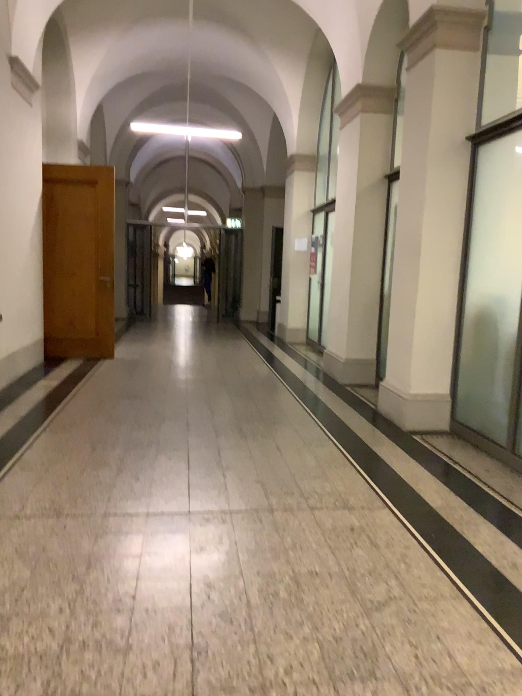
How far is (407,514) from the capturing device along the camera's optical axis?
2.85m

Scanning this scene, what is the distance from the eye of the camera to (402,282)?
4641 millimetres

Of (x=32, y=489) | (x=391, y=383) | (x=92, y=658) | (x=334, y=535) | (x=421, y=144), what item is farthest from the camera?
(x=391, y=383)

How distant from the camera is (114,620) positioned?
6.22ft

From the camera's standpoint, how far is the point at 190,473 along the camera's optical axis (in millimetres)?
3275

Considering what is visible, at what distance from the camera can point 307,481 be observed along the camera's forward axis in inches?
128

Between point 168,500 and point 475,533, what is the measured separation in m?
1.47

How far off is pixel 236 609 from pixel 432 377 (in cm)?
291

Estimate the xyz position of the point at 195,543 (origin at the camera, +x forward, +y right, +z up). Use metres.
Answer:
(2.44, -0.27, -0.86)

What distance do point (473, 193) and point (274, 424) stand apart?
7.31ft

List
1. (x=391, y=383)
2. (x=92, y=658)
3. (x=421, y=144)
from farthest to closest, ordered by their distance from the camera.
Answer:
(x=391, y=383) → (x=421, y=144) → (x=92, y=658)

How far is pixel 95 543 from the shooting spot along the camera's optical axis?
240cm

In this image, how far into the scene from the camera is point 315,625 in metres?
1.92

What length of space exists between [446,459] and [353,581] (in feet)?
5.72

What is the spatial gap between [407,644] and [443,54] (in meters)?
3.92

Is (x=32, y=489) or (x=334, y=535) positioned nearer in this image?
(x=334, y=535)

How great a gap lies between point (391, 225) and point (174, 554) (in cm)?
341

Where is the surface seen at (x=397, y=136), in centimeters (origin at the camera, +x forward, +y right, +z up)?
(468, 111, 166)

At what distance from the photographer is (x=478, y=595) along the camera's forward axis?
7.02ft

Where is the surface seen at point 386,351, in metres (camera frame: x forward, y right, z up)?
(4.91, 1.07, -0.09)

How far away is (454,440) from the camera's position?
4113 mm

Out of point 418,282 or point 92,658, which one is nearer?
point 92,658
